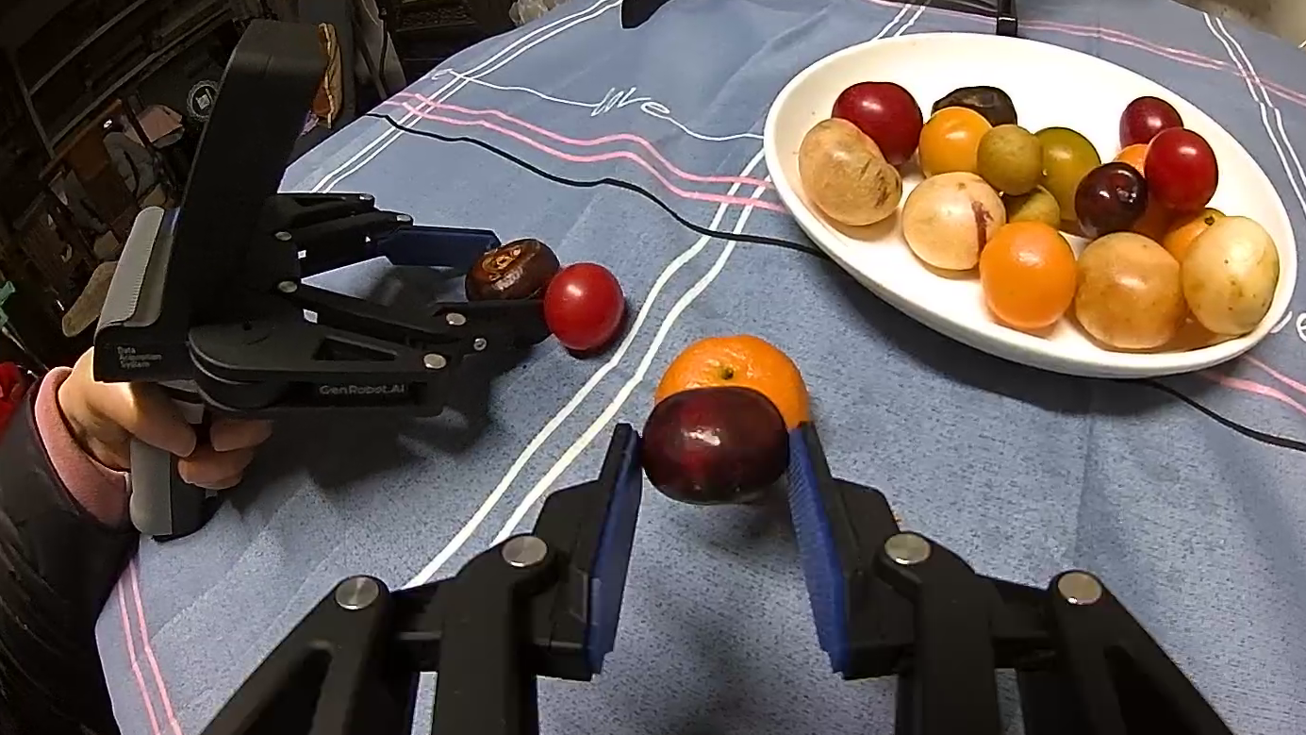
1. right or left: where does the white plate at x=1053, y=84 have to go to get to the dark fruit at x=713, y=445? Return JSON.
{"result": "left"}
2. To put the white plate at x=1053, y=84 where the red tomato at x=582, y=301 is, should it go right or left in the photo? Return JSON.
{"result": "left"}
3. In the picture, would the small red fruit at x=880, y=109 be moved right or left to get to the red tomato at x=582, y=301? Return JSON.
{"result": "left"}
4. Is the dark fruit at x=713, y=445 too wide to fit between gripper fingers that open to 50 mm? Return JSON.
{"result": false}
